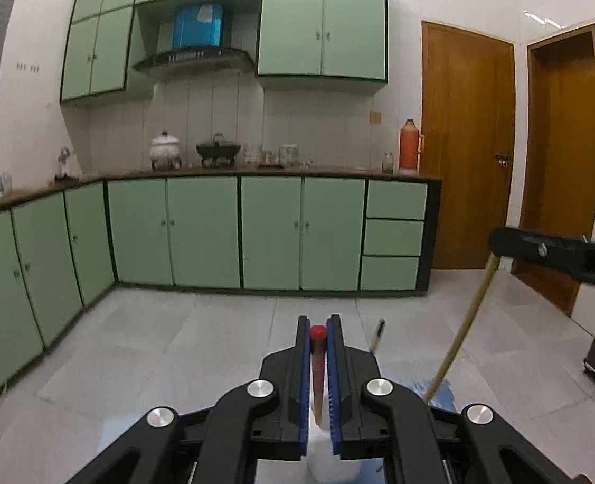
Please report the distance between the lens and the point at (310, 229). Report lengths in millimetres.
1904 millimetres
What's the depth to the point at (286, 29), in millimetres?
1652 millimetres
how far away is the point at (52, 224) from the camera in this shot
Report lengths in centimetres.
133.1 centimetres
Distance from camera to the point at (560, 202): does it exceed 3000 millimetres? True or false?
False
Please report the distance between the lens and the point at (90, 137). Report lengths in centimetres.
228.1 centimetres
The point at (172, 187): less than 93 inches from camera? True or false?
True
